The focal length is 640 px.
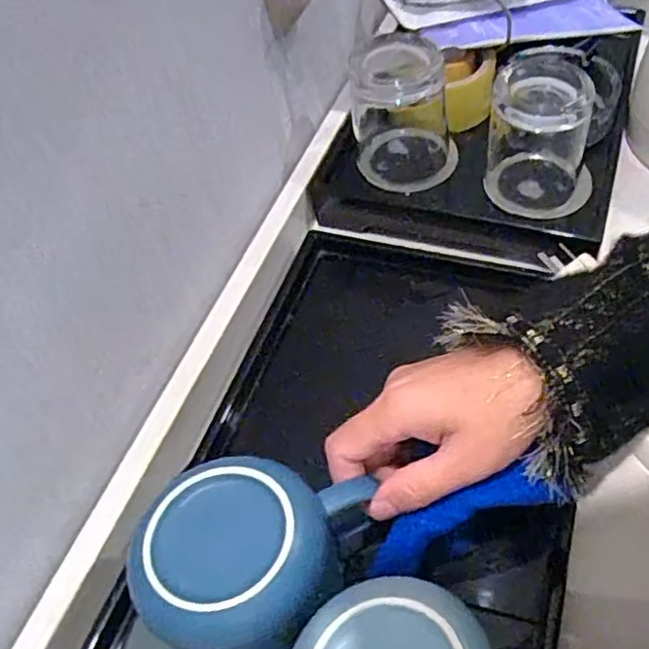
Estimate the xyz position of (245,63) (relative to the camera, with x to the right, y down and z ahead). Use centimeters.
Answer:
(-4.8, -16.9, 43.7)

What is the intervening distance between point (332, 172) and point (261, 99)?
0.07 meters

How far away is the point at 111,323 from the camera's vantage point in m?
0.36

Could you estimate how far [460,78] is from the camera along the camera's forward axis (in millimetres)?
519

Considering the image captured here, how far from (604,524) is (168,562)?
0.745 ft

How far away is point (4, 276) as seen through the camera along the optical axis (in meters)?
0.29

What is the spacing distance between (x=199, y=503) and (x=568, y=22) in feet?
1.65

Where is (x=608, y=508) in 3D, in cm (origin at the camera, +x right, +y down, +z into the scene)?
(16.1, 10.5, 34.0)

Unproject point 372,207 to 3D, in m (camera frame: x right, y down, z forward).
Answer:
(0.039, -0.089, 0.491)

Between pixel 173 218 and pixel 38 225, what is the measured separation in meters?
0.09

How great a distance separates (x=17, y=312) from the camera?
302mm

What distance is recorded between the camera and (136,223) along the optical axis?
35.9 centimetres

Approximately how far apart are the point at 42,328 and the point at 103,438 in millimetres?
81

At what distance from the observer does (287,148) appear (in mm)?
490

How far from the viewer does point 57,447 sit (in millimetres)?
344

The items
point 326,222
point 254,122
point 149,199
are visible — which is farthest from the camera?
point 326,222

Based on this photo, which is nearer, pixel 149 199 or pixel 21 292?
pixel 21 292

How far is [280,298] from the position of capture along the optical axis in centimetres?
44.7

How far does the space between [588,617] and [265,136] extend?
0.37 m

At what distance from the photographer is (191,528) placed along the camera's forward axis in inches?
10.85

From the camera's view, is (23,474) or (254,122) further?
(254,122)

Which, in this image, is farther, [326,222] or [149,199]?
[326,222]

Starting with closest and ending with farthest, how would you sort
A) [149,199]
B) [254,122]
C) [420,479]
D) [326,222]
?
1. [420,479]
2. [149,199]
3. [254,122]
4. [326,222]
